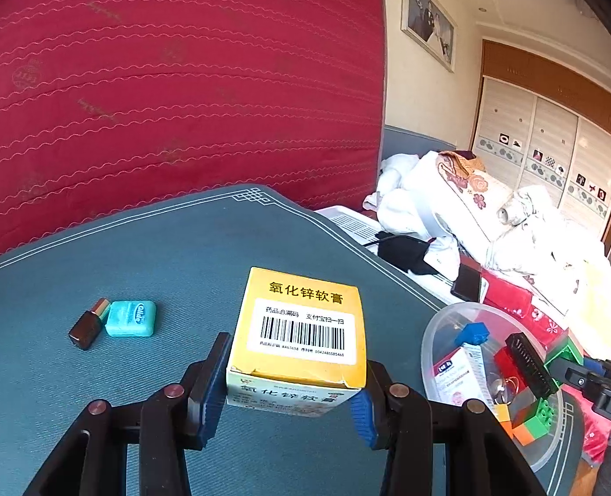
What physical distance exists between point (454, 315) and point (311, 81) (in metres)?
0.751

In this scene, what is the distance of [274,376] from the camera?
7.1 cm

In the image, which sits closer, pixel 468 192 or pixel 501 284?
pixel 501 284

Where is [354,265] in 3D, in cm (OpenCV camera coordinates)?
(7.1, 2.4, 38.8)

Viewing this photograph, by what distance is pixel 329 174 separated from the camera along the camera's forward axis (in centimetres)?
93.4

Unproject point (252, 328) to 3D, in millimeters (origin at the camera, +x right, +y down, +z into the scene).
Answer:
(-16, 25, 80)

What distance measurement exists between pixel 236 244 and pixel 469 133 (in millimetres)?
3884

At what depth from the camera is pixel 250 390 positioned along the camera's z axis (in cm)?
8.1

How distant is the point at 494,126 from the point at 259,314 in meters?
4.283

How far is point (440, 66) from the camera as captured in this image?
1.844m

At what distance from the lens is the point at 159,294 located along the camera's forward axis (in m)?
0.268

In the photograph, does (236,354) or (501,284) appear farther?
(501,284)

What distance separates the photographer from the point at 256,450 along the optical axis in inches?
6.11

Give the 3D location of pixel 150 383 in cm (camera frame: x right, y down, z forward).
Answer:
(-12.9, 11.3, 17.9)

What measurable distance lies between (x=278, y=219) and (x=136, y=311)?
11.68 inches

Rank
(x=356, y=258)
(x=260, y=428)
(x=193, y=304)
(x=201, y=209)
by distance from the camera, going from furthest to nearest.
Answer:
1. (x=201, y=209)
2. (x=356, y=258)
3. (x=193, y=304)
4. (x=260, y=428)

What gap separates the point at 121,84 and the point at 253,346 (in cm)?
56.7

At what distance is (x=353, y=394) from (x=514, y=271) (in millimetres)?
1239

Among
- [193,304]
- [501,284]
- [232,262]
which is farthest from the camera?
[501,284]

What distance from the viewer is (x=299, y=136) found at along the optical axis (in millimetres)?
764

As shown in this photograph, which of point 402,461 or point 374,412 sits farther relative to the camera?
point 374,412

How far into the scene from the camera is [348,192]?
1059mm

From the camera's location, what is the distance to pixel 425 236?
2.197 feet
